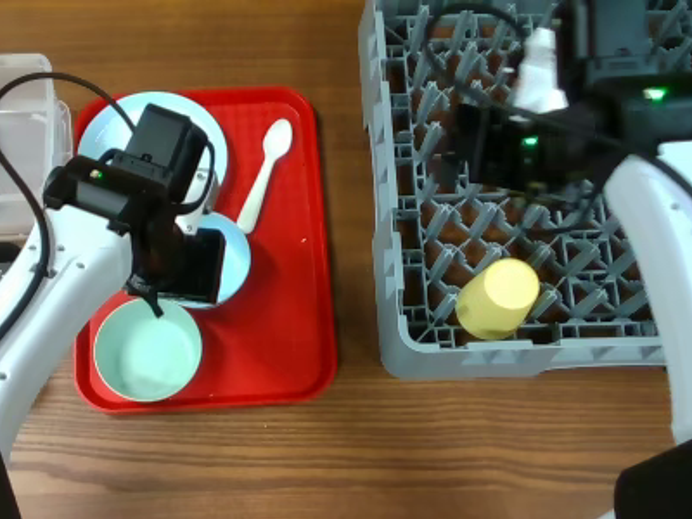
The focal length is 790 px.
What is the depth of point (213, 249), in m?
0.72
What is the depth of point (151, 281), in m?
0.69
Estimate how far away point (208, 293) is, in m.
0.71
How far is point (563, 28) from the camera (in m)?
0.57
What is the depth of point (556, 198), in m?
0.68
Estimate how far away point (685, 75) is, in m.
0.50
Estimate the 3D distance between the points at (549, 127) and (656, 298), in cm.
19.6
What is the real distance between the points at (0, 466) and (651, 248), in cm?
39.9
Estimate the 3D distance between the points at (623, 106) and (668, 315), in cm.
13.1
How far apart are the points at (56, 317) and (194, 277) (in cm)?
24.4
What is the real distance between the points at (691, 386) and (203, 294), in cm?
40.4
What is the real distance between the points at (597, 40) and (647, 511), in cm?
31.4
